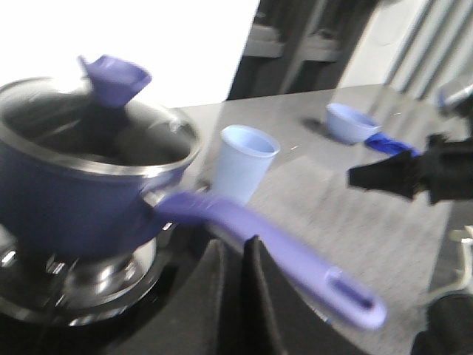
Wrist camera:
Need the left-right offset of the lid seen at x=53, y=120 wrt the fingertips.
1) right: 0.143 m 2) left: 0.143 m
2) left: 0.143 m
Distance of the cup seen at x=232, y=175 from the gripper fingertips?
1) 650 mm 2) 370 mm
2) 370 mm
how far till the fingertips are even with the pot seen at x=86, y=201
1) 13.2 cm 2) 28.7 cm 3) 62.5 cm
1) 13.2 cm
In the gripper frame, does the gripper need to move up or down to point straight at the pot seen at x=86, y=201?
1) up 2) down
2) down
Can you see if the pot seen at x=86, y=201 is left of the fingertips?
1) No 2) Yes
2) Yes
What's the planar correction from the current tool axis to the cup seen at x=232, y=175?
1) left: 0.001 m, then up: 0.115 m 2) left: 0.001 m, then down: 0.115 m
2) left: 0.001 m, then down: 0.115 m
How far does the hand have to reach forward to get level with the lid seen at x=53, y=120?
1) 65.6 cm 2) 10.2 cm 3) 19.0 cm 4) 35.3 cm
3) 19.0 cm
